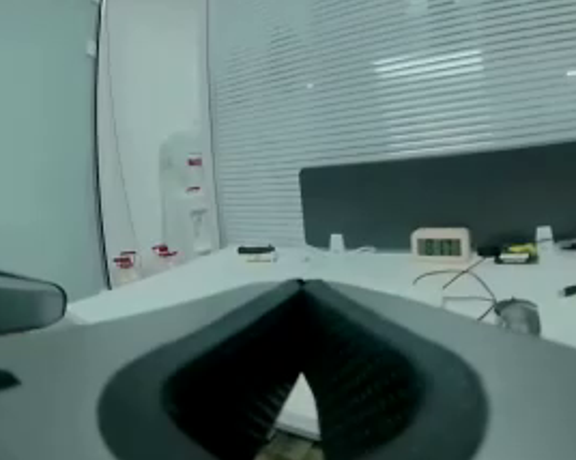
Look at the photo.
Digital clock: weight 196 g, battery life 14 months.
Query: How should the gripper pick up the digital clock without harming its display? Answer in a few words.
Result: Grip its sides gently
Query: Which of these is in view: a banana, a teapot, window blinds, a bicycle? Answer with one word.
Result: Blinds
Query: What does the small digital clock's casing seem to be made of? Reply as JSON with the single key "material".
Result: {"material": "plastic"}
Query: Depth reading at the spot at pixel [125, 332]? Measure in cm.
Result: 8.1
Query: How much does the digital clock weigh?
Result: The digital clock weighs 196 g.
